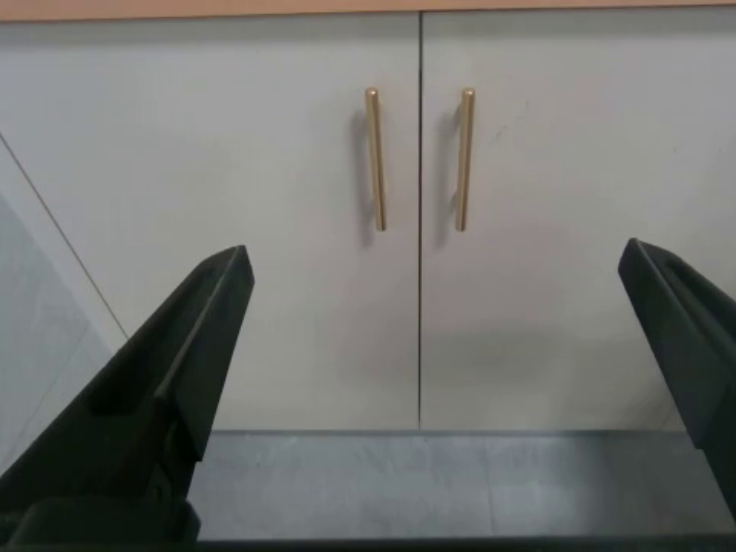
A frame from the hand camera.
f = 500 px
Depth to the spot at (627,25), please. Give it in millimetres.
362 millimetres

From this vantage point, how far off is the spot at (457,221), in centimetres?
47.5 centimetres

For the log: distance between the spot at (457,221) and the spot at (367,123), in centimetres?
12.6 centimetres

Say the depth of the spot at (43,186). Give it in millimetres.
485 millimetres

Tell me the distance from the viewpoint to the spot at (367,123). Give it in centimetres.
42.7 centimetres

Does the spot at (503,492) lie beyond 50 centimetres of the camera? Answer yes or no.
yes

